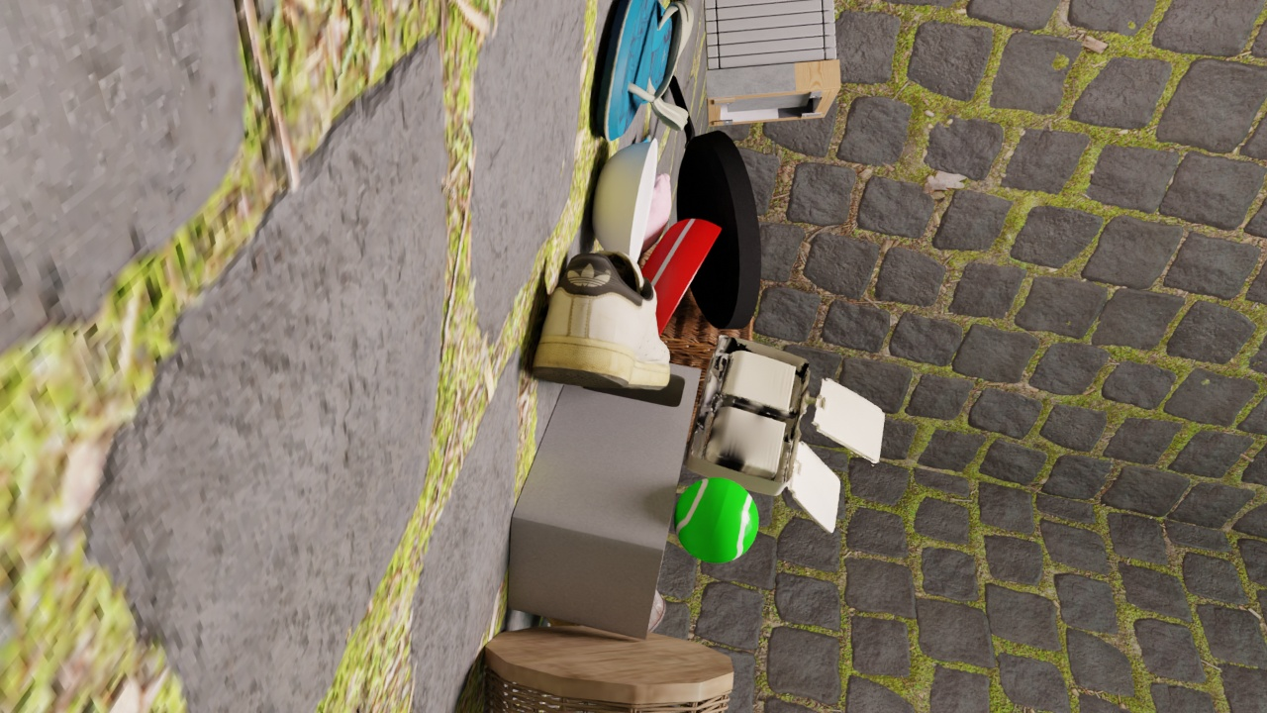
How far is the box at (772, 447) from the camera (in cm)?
84.8
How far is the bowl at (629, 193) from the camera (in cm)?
75.9
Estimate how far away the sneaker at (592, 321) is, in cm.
70.1
